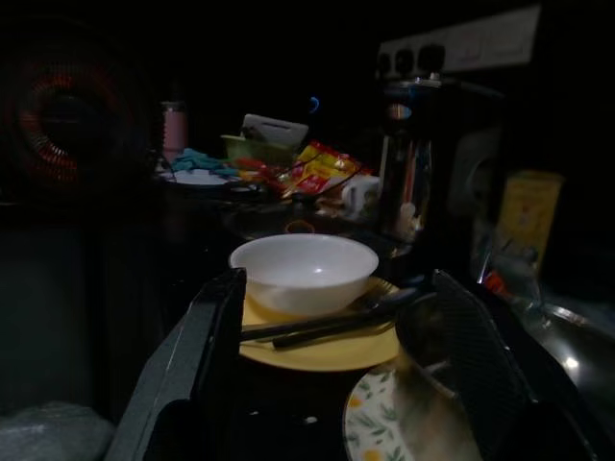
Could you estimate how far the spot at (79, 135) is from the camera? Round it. Approximately 0.67 m
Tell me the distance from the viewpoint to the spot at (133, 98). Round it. Approximately 0.68 m
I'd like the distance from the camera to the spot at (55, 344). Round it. Approximately 0.85 m
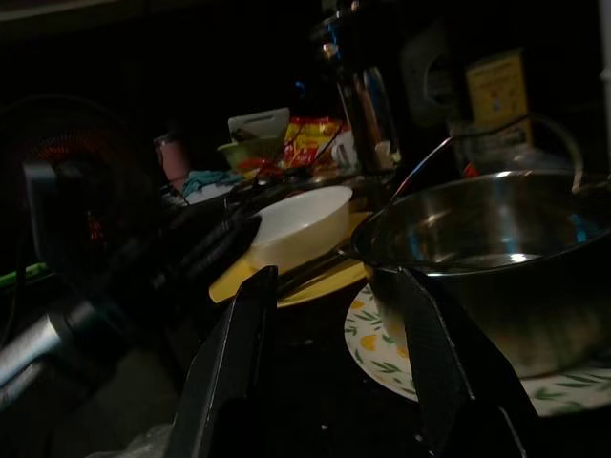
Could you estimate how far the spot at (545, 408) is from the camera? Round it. Approximately 0.17 m
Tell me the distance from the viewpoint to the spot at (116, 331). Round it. Approximately 0.23 m
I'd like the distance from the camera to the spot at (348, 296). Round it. Approximately 0.33 m
